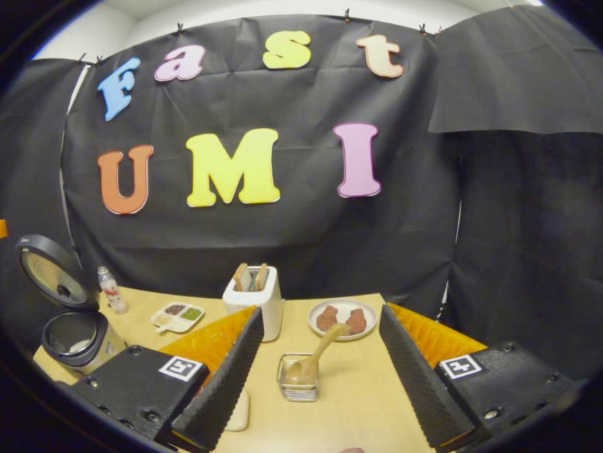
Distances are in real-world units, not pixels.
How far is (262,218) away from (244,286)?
339 mm

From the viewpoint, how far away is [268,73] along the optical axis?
30.13 inches

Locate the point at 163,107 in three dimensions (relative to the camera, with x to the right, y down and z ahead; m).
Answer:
(-0.591, -0.548, 0.727)

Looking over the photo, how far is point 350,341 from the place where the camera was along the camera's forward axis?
1.780ft

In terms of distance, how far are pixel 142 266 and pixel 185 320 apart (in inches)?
16.17

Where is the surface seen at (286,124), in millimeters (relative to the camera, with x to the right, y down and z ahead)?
(-64, -440, 823)

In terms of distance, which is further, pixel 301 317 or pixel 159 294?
pixel 159 294

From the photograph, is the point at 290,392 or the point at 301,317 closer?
the point at 290,392

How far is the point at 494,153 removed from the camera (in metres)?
0.599

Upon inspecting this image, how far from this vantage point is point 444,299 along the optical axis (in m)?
0.940

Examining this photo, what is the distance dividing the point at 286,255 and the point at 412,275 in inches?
21.95

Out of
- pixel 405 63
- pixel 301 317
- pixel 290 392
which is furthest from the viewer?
pixel 405 63

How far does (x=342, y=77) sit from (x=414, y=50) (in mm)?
489

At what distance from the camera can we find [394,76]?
0.782m

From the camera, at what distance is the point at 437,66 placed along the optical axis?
0.740 meters

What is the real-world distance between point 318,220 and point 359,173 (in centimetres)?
25.4

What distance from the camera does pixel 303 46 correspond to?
745mm

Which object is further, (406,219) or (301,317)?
(406,219)

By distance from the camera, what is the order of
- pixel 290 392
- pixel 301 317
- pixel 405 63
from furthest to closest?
pixel 405 63, pixel 301 317, pixel 290 392

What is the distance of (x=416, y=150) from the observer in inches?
32.95

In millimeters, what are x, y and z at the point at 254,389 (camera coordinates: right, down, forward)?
(-113, 406, 388)

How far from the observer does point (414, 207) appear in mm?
874

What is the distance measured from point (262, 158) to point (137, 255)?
0.716m
